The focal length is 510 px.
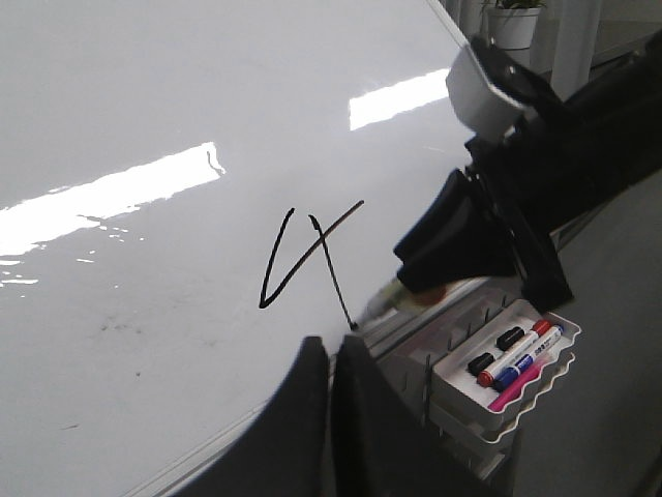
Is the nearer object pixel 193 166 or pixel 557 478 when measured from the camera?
pixel 193 166

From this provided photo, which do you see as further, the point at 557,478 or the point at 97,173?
the point at 557,478

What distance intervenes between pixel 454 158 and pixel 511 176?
0.795ft

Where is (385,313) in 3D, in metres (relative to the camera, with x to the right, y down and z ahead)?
(0.042, 0.066, 0.397)

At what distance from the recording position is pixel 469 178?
323 mm

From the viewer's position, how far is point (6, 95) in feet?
1.092

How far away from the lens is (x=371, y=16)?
22.28 inches

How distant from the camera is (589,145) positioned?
27.3cm

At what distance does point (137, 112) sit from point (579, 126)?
0.293 m

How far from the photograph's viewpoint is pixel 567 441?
1.332 metres

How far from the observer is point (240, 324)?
1.125 ft

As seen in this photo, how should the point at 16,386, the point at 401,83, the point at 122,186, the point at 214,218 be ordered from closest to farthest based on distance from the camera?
the point at 16,386 < the point at 122,186 < the point at 214,218 < the point at 401,83

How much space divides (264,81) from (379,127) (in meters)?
0.119

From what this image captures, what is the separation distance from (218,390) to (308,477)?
27.2 cm

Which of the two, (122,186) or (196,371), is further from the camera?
(122,186)

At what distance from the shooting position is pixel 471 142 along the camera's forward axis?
325 mm

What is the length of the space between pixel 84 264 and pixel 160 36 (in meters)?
0.203

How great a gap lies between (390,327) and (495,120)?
193mm

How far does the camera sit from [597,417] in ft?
4.591

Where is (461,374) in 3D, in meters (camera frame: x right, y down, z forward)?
(0.147, 0.166, 0.580)

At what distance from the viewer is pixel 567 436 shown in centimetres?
134.5

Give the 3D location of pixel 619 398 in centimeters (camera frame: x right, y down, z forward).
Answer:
(81.5, 48.3, 146.2)

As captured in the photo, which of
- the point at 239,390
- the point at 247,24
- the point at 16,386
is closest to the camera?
the point at 16,386
